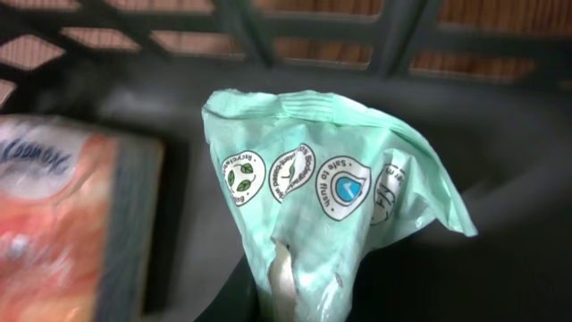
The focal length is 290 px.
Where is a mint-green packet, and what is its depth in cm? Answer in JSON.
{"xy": [336, 183], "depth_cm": 6.6}
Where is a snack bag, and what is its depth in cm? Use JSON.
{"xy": [80, 170], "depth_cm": 8.9}
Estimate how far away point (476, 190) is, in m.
0.09
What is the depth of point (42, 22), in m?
0.08
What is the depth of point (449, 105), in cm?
8.8
